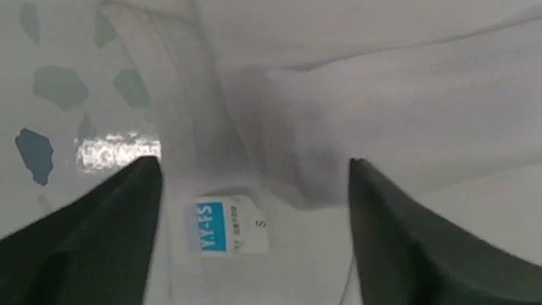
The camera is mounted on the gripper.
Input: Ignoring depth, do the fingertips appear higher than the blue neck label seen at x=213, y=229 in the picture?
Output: yes
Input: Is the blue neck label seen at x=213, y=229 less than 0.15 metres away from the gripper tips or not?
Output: yes
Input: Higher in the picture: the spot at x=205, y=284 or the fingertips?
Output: the fingertips
